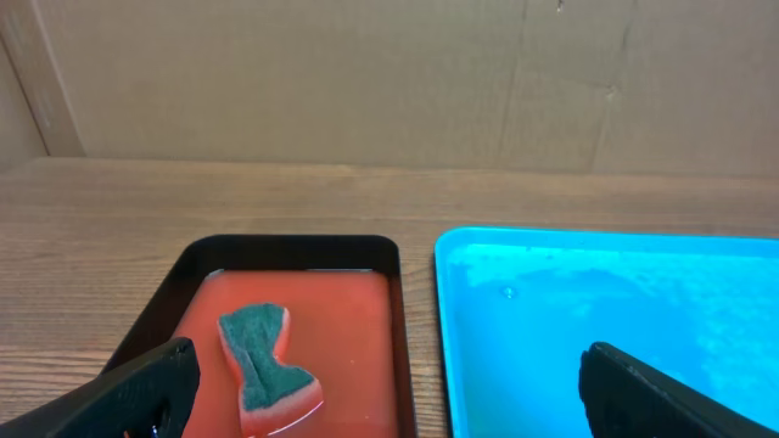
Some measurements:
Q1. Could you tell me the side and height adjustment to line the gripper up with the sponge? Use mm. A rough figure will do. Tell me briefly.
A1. 66 millimeters to the left and 126 millimeters down, roughly.

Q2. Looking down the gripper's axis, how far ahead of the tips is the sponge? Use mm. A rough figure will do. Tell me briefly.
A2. 96 millimeters or so.

